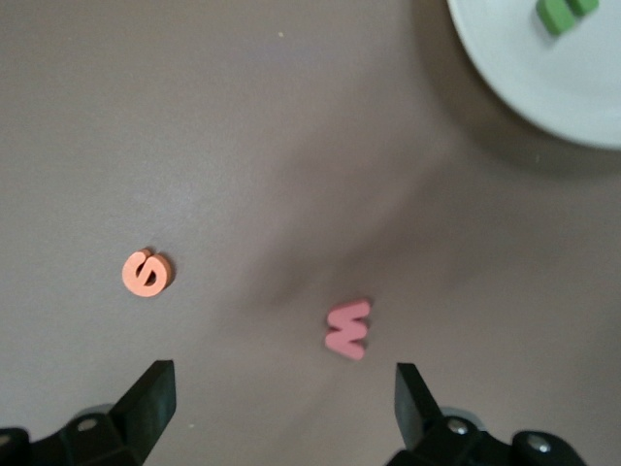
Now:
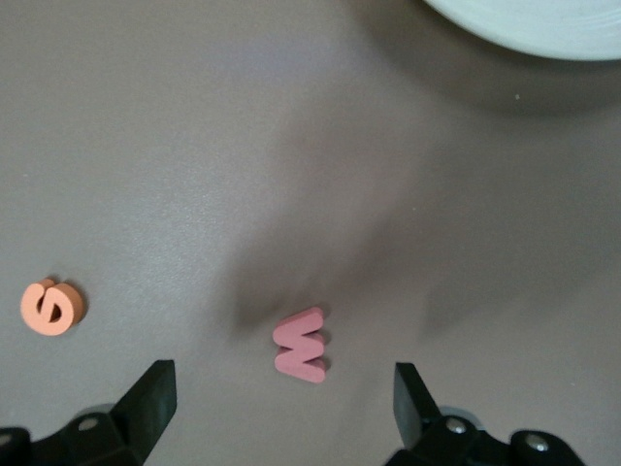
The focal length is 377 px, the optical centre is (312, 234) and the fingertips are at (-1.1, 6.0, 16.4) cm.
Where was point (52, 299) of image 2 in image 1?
[151, 266]
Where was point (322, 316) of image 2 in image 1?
[369, 306]
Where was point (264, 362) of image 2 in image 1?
[315, 339]
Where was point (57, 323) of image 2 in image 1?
[151, 287]
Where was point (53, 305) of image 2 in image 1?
[150, 271]
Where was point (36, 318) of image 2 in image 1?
[134, 281]
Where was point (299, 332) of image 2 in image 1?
[349, 317]
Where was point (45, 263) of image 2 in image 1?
[145, 236]
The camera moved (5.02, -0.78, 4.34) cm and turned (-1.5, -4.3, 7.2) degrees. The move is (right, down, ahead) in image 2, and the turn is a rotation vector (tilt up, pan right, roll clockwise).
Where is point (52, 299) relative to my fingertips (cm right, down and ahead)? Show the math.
Same point in image 1: (151, 266)
Lens distortion: small
Corrected for the turn = (151, 266) rotated by (1.5, 4.3, -7.2) degrees = (188, 273)
Disparity in x = 188 − 52 = 136 px
Pixels from centre = 188 − 312 = -124 px
Depth = (focal length × move right − pixels from centre × move ahead) ÷ disparity = (377 × 5.02 − (-124) × 4.34) ÷ 136 = (1892.54 − (-538.16)) ÷ 136 = 2430.7 ÷ 136 = 17.9 cm
Right of the camera ≈ -12.5 cm
Down from the camera ≈ 3.1 cm
From the fingertips = (right, down, depth) − fingertips = (-12.5, 3.1, 17.9) − (-1.1, 6.0, 16.4) = (-11.4, -2.9, 1.5) cm
Between the fingers? no
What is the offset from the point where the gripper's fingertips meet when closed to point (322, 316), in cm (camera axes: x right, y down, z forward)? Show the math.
Same point in image 1: (369, 306)
Lens distortion: small
Corrected for the turn = (369, 306) rotated by (1.5, 4.3, -7.2) degrees = (406, 287)
Disparity in x = 406 − 322 = 84 px
Pixels from centre = 406 − 312 = 94 px
Depth = (focal length × move right − pixels from centre × move ahead) ÷ disparity = (377 × 5.02 − 94 × 4.34) ÷ 84 = (1892.54 − 407.96) ÷ 84 = 1484.58 ÷ 84 = 17.7 cm
Right of the camera = (x − centre x) × depth ÷ focal length = (322 − 312) × 17.7 ÷ 377 = 0.5 cm
Down from the camera = (y − centre y) × depth ÷ focal length = (316 − 234) × 17.7 ÷ 377 = 3.8 cm
From the fingertips = (right, down, depth) − fingertips = (0.5, 3.8, 17.7) − (-1.1, 6.0, 16.4) = (1.6, -2.2, 1.3) cm
Between the fingers? no
